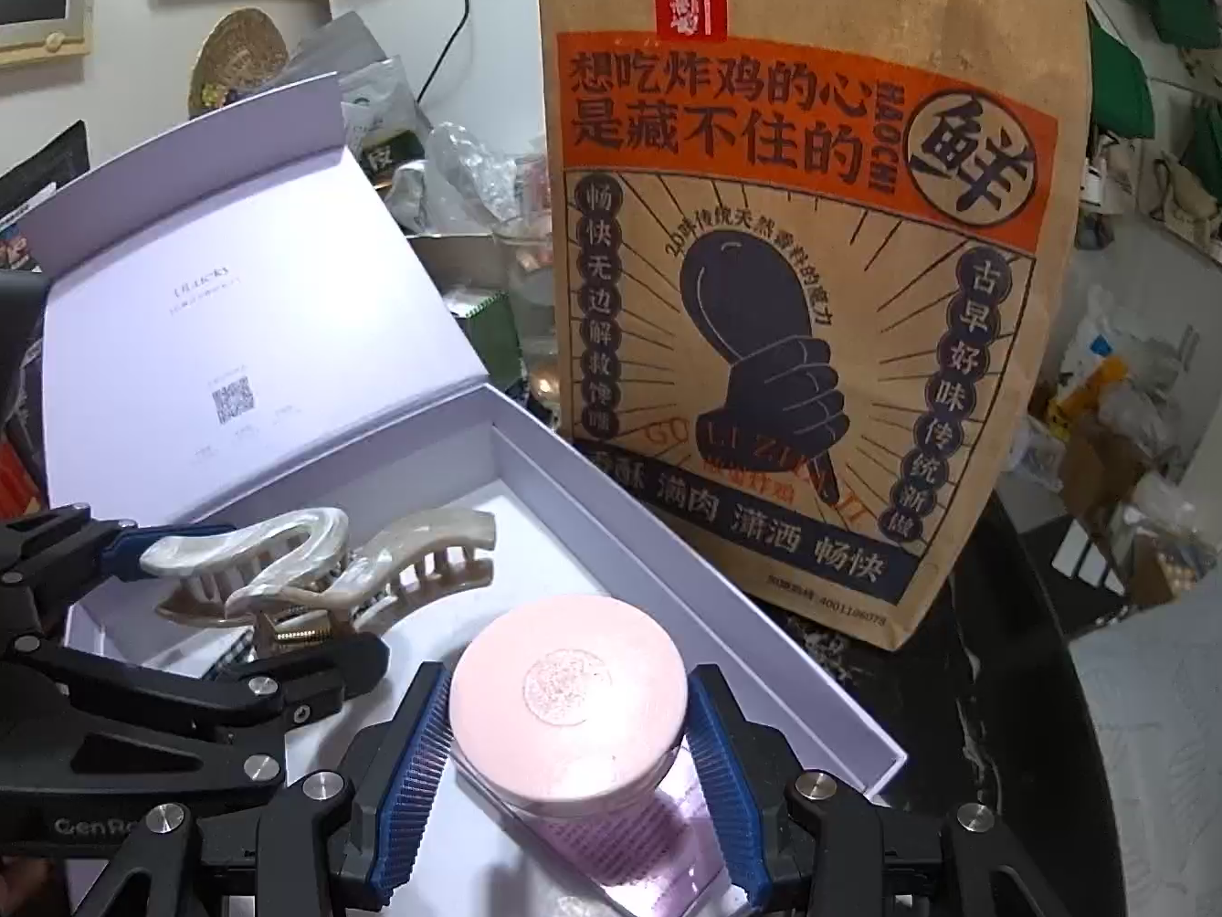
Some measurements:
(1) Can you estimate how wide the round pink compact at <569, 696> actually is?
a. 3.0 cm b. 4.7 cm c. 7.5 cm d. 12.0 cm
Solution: b
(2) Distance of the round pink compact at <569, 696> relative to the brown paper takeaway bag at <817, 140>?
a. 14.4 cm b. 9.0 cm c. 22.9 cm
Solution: a
